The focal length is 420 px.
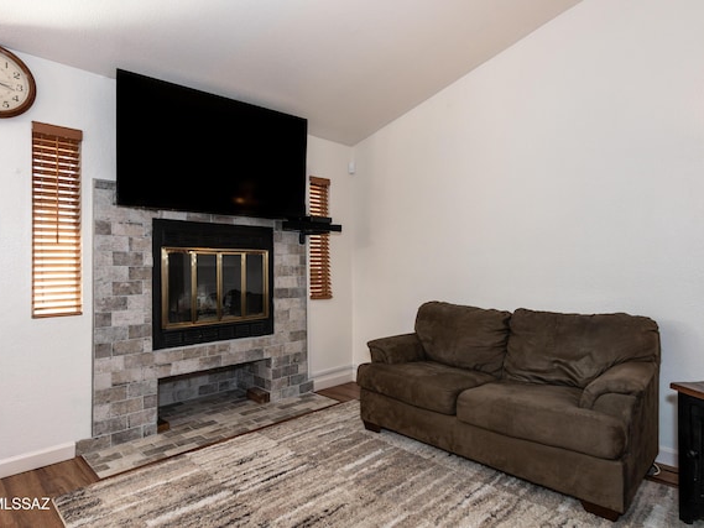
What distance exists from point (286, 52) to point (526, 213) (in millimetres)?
2199

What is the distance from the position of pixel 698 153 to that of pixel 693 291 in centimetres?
83

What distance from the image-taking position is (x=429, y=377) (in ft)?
9.43

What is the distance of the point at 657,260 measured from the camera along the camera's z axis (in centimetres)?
278

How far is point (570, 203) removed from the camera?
10.4ft

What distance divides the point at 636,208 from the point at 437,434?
1.99m

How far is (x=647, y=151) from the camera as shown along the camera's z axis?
2.82 metres

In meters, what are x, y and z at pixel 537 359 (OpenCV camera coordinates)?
(1.26, 0.65, 2.92)

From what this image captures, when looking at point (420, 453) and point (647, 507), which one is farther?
point (420, 453)

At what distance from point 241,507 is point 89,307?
1.66 meters

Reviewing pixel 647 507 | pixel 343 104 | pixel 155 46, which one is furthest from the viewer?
pixel 343 104

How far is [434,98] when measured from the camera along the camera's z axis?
13.2ft

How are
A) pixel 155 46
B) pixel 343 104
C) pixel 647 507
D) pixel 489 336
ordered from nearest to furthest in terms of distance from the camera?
pixel 647 507, pixel 155 46, pixel 489 336, pixel 343 104

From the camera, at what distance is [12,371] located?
2531 millimetres

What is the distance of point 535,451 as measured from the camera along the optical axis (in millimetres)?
2328

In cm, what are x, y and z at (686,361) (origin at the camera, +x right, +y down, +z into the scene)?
(205, 60, 268)

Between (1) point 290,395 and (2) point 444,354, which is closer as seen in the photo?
(2) point 444,354

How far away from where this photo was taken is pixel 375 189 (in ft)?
14.9

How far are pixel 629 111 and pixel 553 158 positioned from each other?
0.54 m

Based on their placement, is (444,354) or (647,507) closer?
(647,507)

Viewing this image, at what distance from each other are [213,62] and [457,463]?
3.17 meters

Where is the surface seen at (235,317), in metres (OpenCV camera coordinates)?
(-1.01, 0.46, 3.66)

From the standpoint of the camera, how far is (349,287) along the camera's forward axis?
15.6ft
